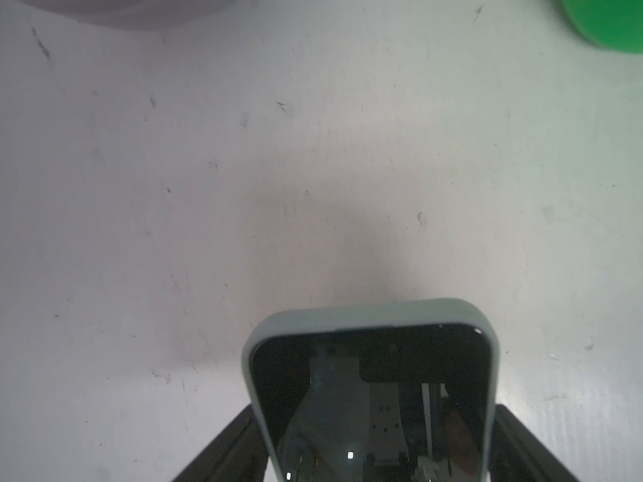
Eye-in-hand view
3D dist the point at <547, 50> to the point at <471, 99> = 0.035m
the point at <520, 146> to the point at <524, 142> straight line = 0.002m
point-to-point distance the point at <560, 47>–the point at <359, 347> = 0.141m
the point at <524, 142> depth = 0.109m
larger camera distance the point at <520, 146> or the point at <359, 347> = the point at <520, 146>
depth at the point at <449, 207> = 0.115m
